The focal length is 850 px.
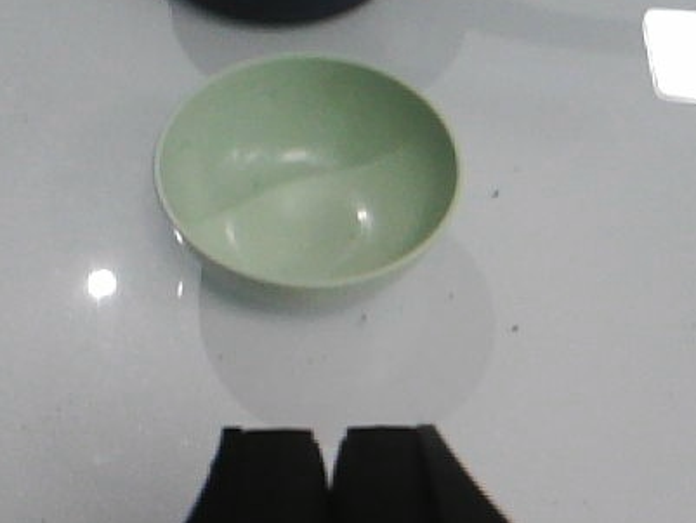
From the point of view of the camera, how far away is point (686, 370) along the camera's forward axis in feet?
1.227

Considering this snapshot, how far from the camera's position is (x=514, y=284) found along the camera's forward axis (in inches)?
15.64

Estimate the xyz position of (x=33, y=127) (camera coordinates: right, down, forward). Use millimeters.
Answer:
(-165, -70, 445)

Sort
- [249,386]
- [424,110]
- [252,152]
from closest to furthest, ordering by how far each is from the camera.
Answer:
1. [249,386]
2. [424,110]
3. [252,152]

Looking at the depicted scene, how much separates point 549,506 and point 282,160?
0.211 m

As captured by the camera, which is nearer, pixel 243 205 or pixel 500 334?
pixel 500 334

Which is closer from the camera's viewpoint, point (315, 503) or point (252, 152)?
point (315, 503)

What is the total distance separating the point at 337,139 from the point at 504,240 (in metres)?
0.097

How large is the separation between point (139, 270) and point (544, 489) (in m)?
0.204

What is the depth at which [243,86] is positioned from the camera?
0.407 metres

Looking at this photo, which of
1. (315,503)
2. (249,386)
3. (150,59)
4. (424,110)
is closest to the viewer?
(315,503)

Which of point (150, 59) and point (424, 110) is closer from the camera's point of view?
point (424, 110)

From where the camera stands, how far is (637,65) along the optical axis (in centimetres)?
48.6

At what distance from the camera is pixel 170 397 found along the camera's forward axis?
0.361m

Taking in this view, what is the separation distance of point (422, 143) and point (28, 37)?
0.797 feet

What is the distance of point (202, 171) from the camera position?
1.330 ft

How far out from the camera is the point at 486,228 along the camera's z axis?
416mm

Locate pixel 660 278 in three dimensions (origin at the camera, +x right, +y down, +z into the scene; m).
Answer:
(0.145, 0.008, 0.402)

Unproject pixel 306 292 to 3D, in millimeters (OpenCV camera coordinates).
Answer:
(-17, 13, 341)

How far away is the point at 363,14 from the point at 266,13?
2.47 inches

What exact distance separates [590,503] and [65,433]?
215 mm

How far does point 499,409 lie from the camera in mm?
360

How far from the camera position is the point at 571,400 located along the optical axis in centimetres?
36.4
